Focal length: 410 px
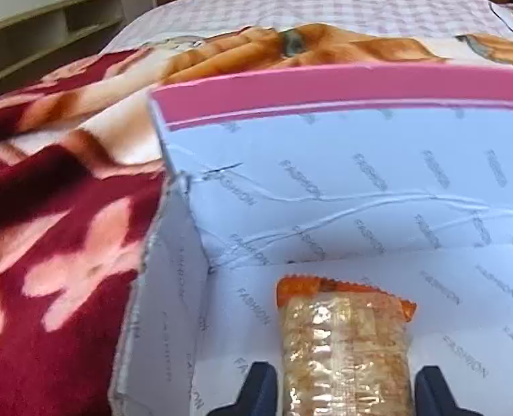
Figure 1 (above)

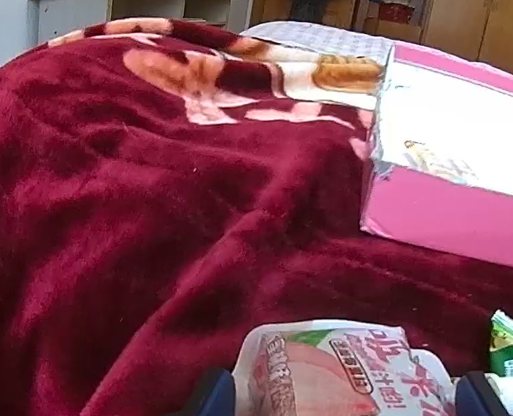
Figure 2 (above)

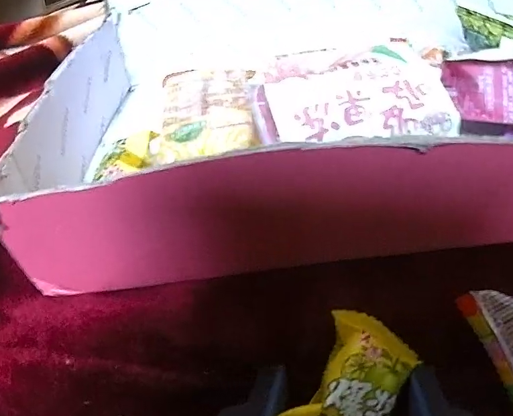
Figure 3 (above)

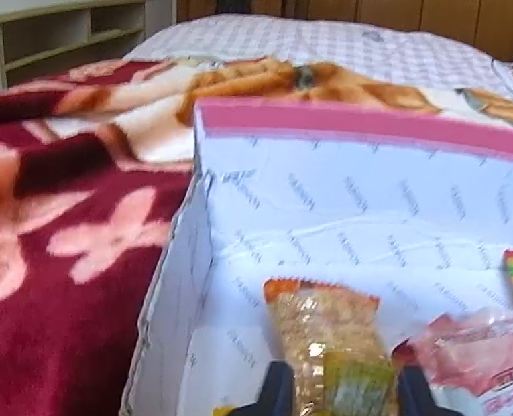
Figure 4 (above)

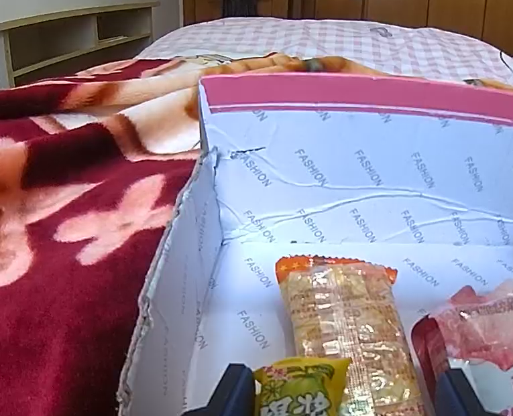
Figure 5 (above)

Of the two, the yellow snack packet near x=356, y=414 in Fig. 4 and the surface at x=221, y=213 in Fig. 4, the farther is the surface at x=221, y=213 in Fig. 4.
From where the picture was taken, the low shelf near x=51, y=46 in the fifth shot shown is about 1328 mm away.
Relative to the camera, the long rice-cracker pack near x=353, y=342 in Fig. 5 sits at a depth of 130 mm.
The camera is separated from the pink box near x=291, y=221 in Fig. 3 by 114 mm.
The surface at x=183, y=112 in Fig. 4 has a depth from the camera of 427 mm.
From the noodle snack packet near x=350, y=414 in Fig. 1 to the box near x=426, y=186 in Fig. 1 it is 99 mm.
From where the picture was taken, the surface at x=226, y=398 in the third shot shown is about 108 mm away.
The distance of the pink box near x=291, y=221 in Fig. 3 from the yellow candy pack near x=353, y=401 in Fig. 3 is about 51 mm.
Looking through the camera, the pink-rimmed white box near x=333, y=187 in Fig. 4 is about 192 mm away.
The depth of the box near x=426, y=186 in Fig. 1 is 150 mm.
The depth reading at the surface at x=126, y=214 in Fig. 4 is 261 mm.
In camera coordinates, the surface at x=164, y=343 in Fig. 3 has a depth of 119 mm.
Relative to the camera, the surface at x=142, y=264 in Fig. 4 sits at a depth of 206 mm.
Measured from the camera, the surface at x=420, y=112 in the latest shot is 166 mm away.
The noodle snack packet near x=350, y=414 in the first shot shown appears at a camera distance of 83 mm.
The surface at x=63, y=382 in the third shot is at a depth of 114 mm.
